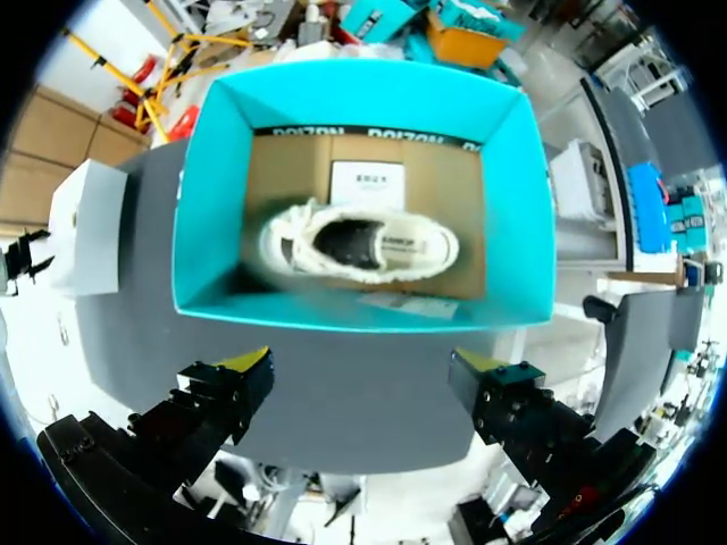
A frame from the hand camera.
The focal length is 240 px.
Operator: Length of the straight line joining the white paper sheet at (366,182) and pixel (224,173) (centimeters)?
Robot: About 20.8 cm, straight-line.
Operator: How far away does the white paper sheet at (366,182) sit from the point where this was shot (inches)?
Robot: The depth is 13.6 in.
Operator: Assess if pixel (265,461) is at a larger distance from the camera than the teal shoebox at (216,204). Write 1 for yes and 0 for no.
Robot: 1
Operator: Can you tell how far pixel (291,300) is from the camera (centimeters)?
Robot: Roughly 28.2 cm from the viewpoint.
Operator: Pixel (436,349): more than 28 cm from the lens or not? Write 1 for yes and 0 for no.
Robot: 1
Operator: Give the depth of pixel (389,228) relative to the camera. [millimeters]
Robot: It's about 304 mm away.
